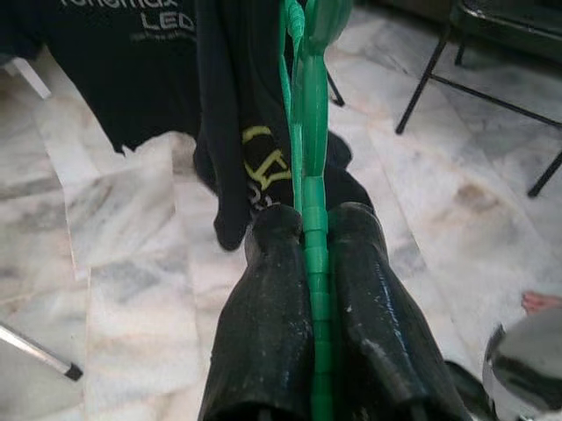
Please tell me the depth of point (498, 122) as seen from the camera. A rough figure will do.
That's 43 in.

From the camera's point of view, is point (175, 372) or point (364, 117) farther away?
Point (364, 117) sits farther back.

How far back from the lens is point (404, 147)? A rough figure will do.
Roughly 42 in.

